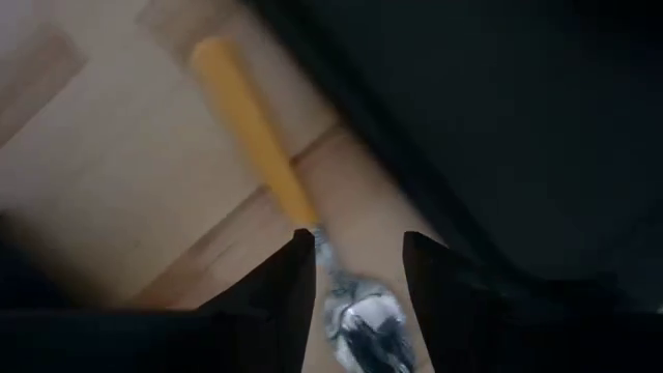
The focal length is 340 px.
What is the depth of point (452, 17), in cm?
15.7
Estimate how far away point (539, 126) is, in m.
0.172
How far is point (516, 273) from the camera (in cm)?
19.1
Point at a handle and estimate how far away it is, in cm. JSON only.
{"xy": [235, 99], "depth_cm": 16.0}
